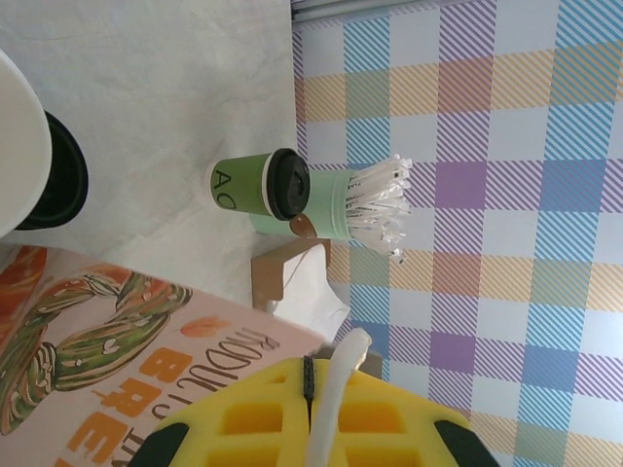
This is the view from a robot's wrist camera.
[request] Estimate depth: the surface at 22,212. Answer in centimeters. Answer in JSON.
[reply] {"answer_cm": 15.4}
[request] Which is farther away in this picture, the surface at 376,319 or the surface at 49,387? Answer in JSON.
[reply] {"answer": "surface at 376,319"}
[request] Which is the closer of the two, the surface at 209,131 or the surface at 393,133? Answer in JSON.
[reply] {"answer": "surface at 209,131"}
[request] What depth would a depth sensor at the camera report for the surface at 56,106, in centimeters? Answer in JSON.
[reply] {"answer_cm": 31.6}
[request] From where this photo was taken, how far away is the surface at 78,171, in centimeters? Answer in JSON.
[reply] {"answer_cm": 30.4}
